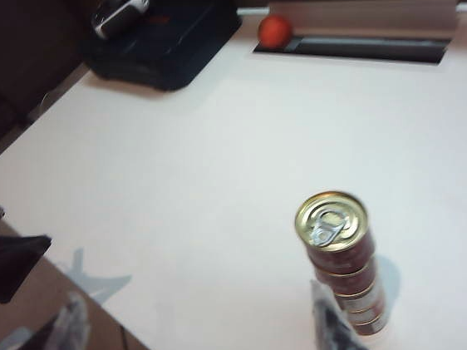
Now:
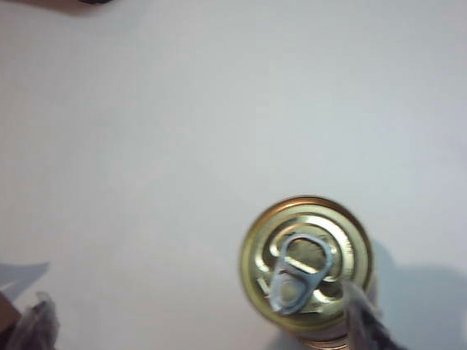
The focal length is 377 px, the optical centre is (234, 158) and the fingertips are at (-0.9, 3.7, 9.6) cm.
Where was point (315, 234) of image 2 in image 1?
[337, 209]
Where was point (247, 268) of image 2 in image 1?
[299, 225]
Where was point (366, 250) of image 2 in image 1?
[364, 216]
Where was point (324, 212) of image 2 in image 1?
[342, 199]
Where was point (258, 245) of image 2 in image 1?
[305, 215]
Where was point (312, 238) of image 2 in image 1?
[335, 211]
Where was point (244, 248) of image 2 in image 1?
[297, 216]
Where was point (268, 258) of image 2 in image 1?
[311, 221]
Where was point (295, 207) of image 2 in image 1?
[325, 198]
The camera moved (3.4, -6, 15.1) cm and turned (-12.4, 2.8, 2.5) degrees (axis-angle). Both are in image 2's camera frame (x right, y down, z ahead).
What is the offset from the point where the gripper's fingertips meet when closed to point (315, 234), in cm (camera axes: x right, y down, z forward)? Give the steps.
Same point in image 1: (337, 209)
Lens distortion: small
Corrected for the turn = (337, 209) rotated by (12.4, -2.8, -2.5) degrees = (317, 123)
Shift in y = 123 - 234 = -111 px
Pixels from centre = 123 - 158 = -35 px
Depth = (focal length * move down - pixels from centre * move ahead) / shift = (377 * (-6) - (-35) * 15.1) / (-111) = (-2262 - (-528.5)) / (-111) = -1733.5 / (-111) = 15.6 cm
Right of the camera = (x - centre x) * depth / focal length = (315 - 234) * 15.6 / 377 = 3.4 cm
Down from the camera = (y - centre y) * depth / focal length = (234 - 158) * 15.6 / 377 = 3.1 cm
From the fingertips = (right, down, depth) - fingertips = (3.4, 3.1, 15.6) - (-0.9, 3.7, 9.6) = (4.3, -0.6, 6.0) cm
Is that point where the fingertips would close? no
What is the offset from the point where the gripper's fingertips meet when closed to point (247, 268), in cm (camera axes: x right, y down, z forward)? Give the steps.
Same point in image 1: (299, 225)
Lens distortion: small
Corrected for the turn = (299, 225) rotated by (12.4, -2.8, -2.5) degrees = (280, 140)
Shift in y = 140 - 268 = -128 px
Pixels from centre = 140 - 158 = -18 px
Depth = (focal length * move down - pixels from centre * move ahead) / shift = (377 * (-6) - (-18) * 15.1) / (-128) = (-2262 - (-271.8)) / (-128) = -1990.2 / (-128) = 15.5 cm
Right of the camera = (x - centre x) * depth / focal length = (247 - 234) * 15.5 / 377 = 0.5 cm
Down from the camera = (y - centre y) * depth / focal length = (268 - 158) * 15.5 / 377 = 4.5 cm
From the fingertips = (right, down, depth) - fingertips = (0.5, 4.5, 15.5) - (-0.9, 3.7, 9.6) = (1.4, 0.8, 5.9) cm
Is that point where the fingertips would close? no
